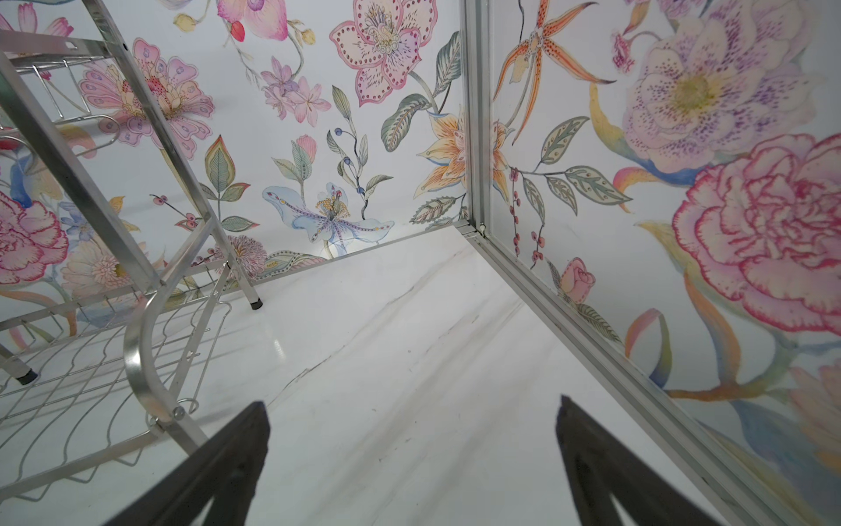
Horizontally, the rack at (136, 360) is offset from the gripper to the left.
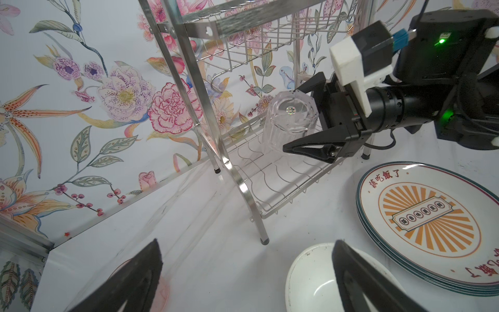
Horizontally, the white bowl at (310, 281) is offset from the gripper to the right.
